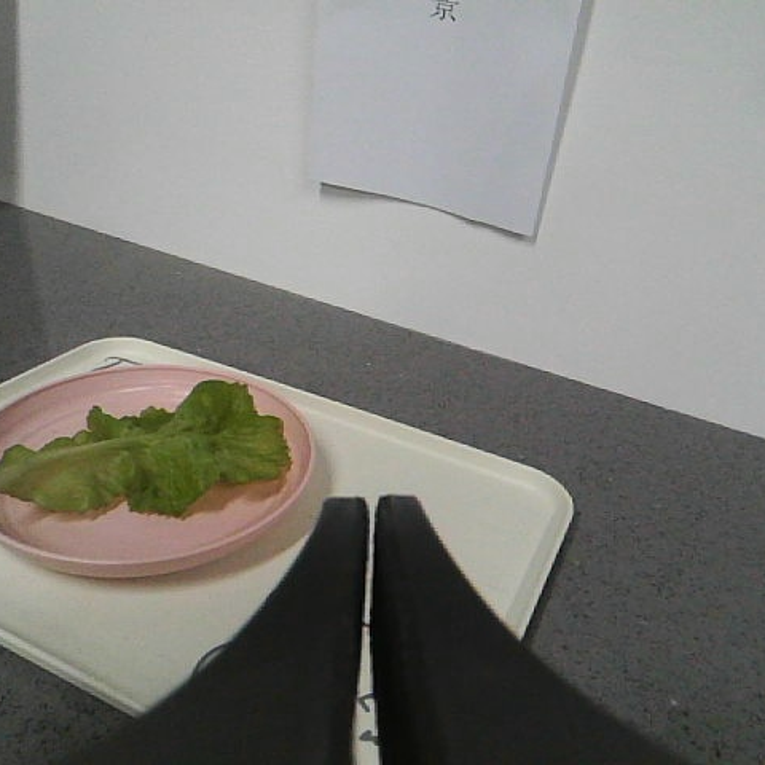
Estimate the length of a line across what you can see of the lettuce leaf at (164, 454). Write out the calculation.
Actual size ≈ 16.5 cm
Edges: (4, 492), (282, 427)
Size in pixels = √((282 − 4)² + (492 − 427)²) = 285 px
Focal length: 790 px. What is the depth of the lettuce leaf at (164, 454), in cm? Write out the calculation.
Depth = focal length × actual size ÷ size in pixels = 790 × 16.5 ÷ 285 = 45.7 cm
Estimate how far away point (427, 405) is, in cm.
60.0
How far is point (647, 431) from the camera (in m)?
0.60
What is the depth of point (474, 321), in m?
0.69
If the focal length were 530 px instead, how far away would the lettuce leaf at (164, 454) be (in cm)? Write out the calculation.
Depth = focal length × actual size ÷ size in pixels = 530 × 16.5 ÷ 285 = 30.7 cm
